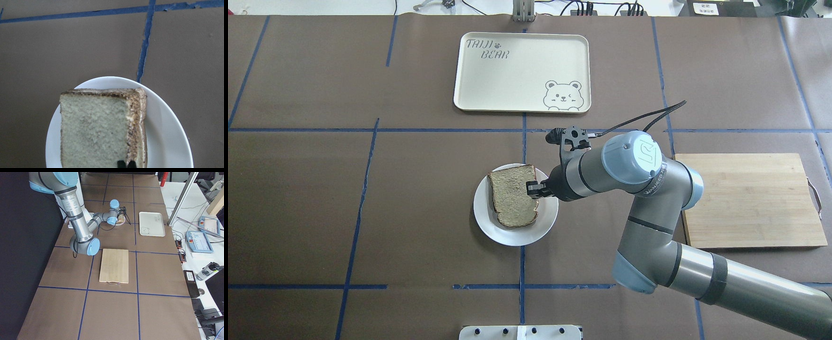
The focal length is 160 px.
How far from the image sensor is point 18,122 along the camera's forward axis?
329 millimetres

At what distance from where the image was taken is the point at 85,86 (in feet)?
0.751

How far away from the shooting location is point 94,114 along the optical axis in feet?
0.532

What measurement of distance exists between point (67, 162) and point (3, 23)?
404 millimetres

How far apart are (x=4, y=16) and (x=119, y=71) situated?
1.203ft

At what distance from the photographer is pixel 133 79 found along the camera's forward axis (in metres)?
0.233

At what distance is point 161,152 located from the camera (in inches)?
7.44

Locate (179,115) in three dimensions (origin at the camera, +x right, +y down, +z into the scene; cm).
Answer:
(8.3, 3.9, 20.0)

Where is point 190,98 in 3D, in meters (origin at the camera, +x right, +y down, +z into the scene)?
(0.095, 0.019, 0.197)

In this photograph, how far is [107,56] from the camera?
25.8 centimetres

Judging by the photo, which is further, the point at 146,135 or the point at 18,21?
the point at 18,21

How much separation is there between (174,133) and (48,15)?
1.061ft

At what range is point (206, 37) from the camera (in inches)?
7.83

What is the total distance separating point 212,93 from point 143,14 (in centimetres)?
14.3

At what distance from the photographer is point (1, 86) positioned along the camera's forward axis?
0.374m

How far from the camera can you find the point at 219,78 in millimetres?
187

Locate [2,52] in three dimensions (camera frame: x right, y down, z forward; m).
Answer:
(-0.268, -0.076, 0.392)

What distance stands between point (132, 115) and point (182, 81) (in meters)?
0.091

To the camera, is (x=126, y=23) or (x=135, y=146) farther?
(x=126, y=23)

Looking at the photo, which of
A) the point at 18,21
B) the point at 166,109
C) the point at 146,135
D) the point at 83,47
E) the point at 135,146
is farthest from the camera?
the point at 18,21

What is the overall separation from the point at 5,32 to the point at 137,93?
394mm

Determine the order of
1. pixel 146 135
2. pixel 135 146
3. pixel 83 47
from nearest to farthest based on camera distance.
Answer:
pixel 135 146
pixel 146 135
pixel 83 47

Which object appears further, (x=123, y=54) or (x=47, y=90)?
(x=47, y=90)
